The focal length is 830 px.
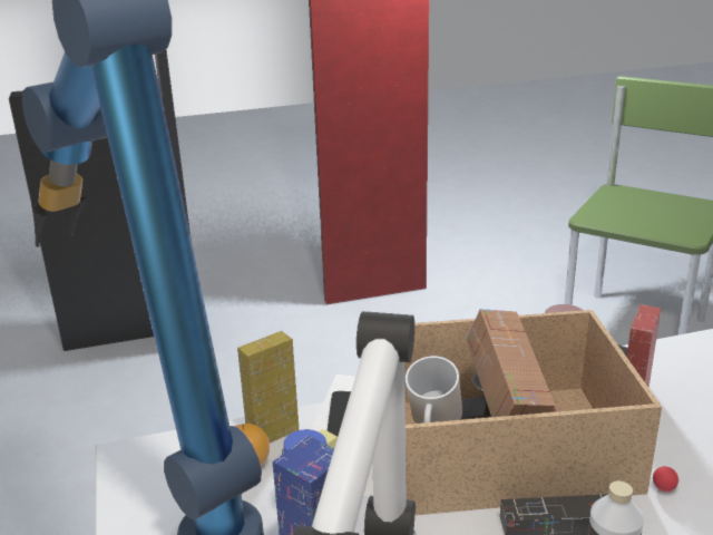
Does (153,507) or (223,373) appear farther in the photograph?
(223,373)

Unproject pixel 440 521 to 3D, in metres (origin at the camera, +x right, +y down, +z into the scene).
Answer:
(0.130, 0.393, 1.288)

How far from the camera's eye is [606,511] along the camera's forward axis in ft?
3.693

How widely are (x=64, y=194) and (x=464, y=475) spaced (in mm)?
769

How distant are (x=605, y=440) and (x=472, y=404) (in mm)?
216

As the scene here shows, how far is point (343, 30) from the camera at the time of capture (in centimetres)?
278.1

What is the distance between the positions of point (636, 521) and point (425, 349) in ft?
1.656

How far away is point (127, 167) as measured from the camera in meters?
1.015

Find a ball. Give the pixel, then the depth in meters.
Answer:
(665,478), 1.312 meters

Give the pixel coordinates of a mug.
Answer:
[433, 383]

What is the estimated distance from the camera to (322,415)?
1.539 m

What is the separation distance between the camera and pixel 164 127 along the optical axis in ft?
3.363

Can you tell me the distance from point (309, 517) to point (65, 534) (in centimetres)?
129.9

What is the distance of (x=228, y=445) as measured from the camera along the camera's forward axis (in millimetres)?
1170

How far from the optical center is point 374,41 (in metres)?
2.826

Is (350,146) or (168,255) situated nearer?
(168,255)

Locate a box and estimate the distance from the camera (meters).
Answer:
[270,385], 1.422 meters

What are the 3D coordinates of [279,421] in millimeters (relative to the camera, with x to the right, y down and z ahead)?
(-136, 272, 1465)

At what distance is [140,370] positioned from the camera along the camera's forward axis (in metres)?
2.844

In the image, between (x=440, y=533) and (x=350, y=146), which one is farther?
(x=350, y=146)
